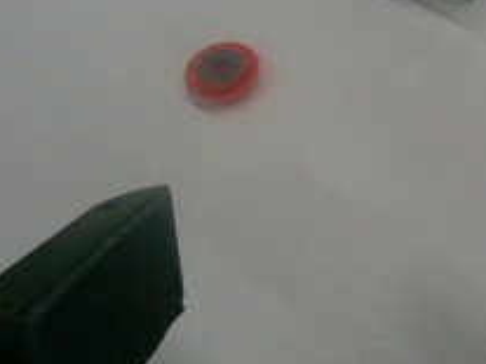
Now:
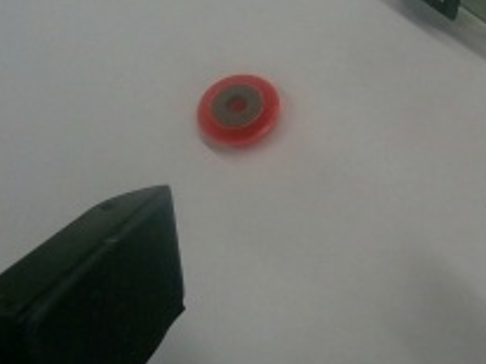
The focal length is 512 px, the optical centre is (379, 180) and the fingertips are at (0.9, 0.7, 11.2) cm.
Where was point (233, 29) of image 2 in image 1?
[215, 6]
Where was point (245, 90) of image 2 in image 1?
[228, 55]
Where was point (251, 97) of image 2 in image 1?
[233, 60]
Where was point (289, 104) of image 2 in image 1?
[268, 65]
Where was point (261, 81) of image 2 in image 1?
[242, 46]
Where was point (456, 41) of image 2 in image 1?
[417, 4]
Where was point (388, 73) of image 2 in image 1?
[357, 35]
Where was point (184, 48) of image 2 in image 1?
[171, 24]
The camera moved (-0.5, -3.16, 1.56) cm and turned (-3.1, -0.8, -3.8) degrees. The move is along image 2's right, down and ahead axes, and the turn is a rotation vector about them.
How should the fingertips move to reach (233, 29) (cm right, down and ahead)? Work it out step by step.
Match in image 1: (215, 6)
Lens distortion: small
Without the rotation = (215, 6) rotated by (3.1, 0.8, 3.8) degrees = (233, -35)
Shift in y = -35 - 29 = -64 px
Pixels from centre = -35 - 180 = -215 px
Depth = (focal length * move down - pixels from centre * move ahead) / shift = (512 * (-3.16) - (-215) * 1.56) / (-64) = (-1617.92 - (-335.4)) / (-64) = -1282.52 / (-64) = 20.0 cm
Right of the camera = (x - centre x) * depth / focal length = (233 - 379) * 20.0 / 512 = -5.7 cm
Down from the camera = (y - centre y) * depth / focal length = (29 - 180) * 20.0 / 512 = -5.9 cm
Offset = (right, down, depth) - fingertips = (-5.7, -5.9, 20.0) - (0.9, 0.7, 11.2) = (-6.6, -6.6, 8.8) cm
If I closed now, would that point be between the fingertips? no
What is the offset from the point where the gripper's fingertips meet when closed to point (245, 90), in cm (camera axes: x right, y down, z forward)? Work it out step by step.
Match in image 1: (228, 55)
Lens distortion: small
Without the rotation = (228, 55) rotated by (3.1, 0.8, 3.8) degrees = (243, 16)
Shift in y = 16 - 90 = -74 px
Pixels from centre = 16 - 180 = -164 px
Depth = (focal length * move down - pixels from centre * move ahead) / shift = (512 * (-3.16) - (-164) * 1.56) / (-74) = (-1617.92 - (-255.84)) / (-74) = -1362.08 / (-74) = 18.4 cm
Right of the camera = (x - centre x) * depth / focal length = (245 - 379) * 18.4 / 512 = -4.8 cm
Down from the camera = (y - centre y) * depth / focal length = (90 - 180) * 18.4 / 512 = -3.2 cm
Offset = (right, down, depth) - fingertips = (-4.8, -3.2, 18.4) - (0.9, 0.7, 11.2) = (-5.7, -3.9, 7.2) cm
If I closed now, would that point be between the fingertips? no
